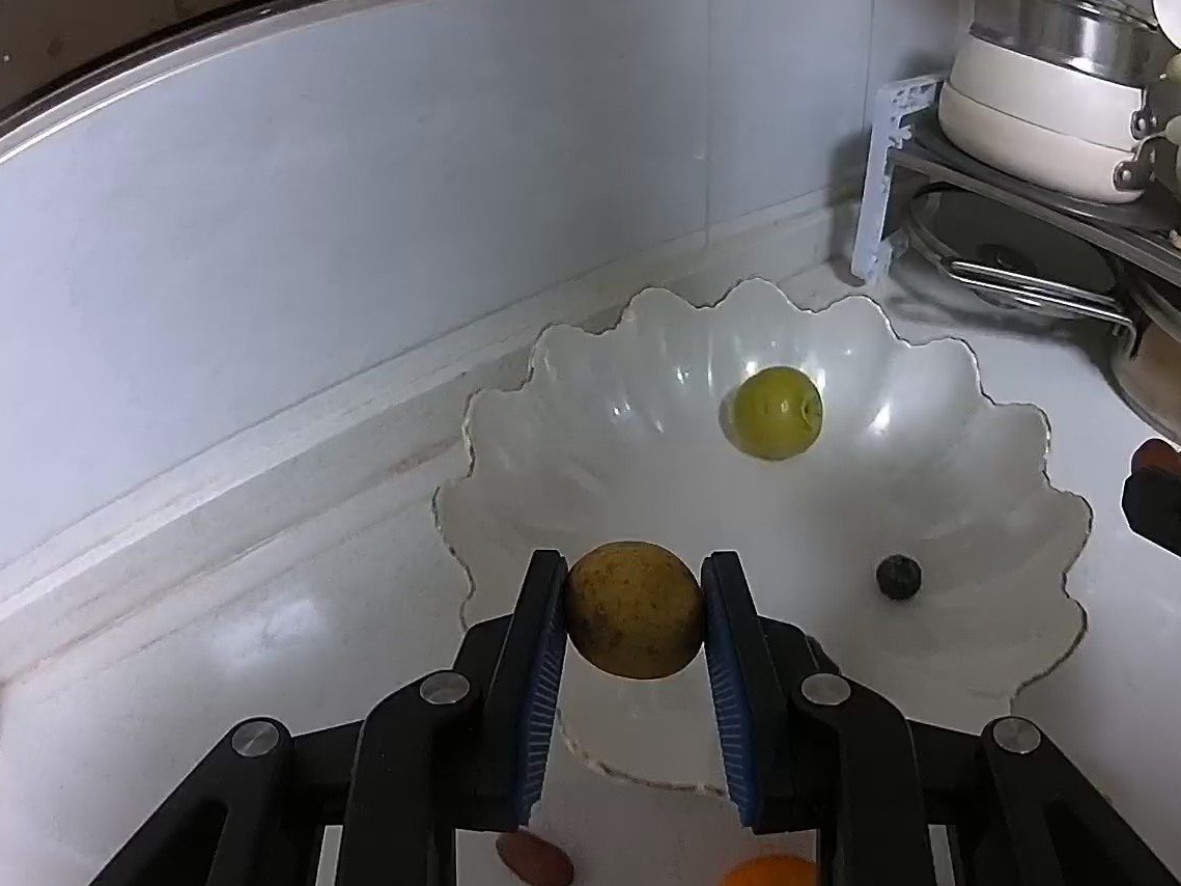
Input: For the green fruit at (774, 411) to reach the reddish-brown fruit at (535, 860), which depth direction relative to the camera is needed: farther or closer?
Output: Closer
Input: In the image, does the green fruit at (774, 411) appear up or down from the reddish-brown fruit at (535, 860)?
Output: Up
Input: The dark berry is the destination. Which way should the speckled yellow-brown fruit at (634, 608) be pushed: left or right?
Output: Right
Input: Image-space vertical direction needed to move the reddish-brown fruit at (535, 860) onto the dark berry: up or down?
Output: Up
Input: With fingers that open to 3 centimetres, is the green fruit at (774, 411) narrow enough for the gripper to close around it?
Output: No
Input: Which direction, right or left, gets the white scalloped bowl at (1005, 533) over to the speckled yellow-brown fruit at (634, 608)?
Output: Left
